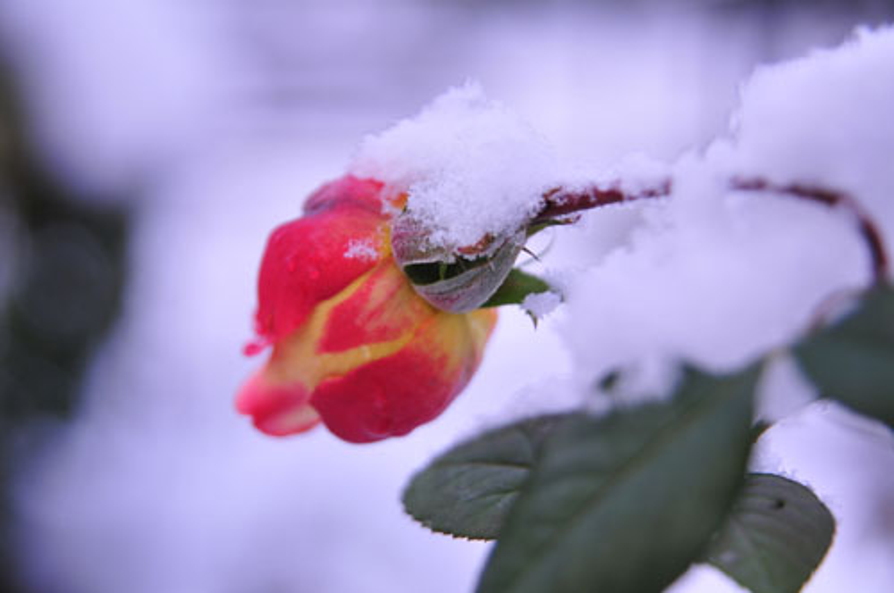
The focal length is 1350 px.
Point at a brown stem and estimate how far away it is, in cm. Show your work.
Position in the image: (664, 188)
Opposite edges: (549, 192), (875, 224)
Apparent span = √((875 − 549)² + (224 − 192)²) = 328 px
True span ≈ 3.8 cm
Depth = focal length × true span ÷ apparent span = 1350 × 3.8 ÷ 328 = 15.6 cm
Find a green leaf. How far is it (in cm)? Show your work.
Position in the image: (478, 479)
Opposite edges: (421, 522), (574, 415)
Apparent span = √((574 − 421)² + (522 − 415)²) = 187 px
True span ≈ 2.5 cm
Depth = focal length × true span ÷ apparent span = 1350 × 2.5 ÷ 187 = 18.0 cm
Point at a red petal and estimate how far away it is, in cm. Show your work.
Position in the image: (404, 381)
Opposite edges: (328, 427), (494, 320)
Apparent span = √((494 − 328)² + (427 − 320)²) = 197 px
True span ≈ 2.6 cm
Depth = focal length × true span ÷ apparent span = 1350 × 2.6 ÷ 197 = 17.8 cm
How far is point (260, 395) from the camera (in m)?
0.19
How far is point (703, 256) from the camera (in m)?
0.14
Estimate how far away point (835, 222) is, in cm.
14.1
